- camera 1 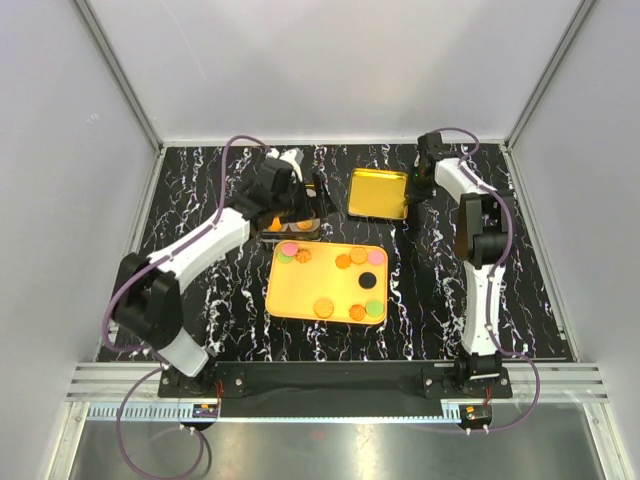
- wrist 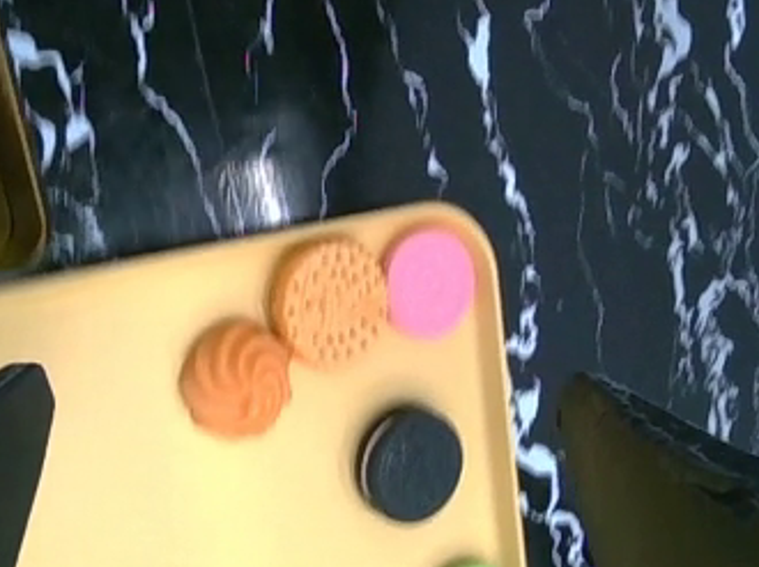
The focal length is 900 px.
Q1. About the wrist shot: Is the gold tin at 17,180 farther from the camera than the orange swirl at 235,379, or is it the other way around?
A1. The orange swirl

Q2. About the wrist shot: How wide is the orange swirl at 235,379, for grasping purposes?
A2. 3.8 cm

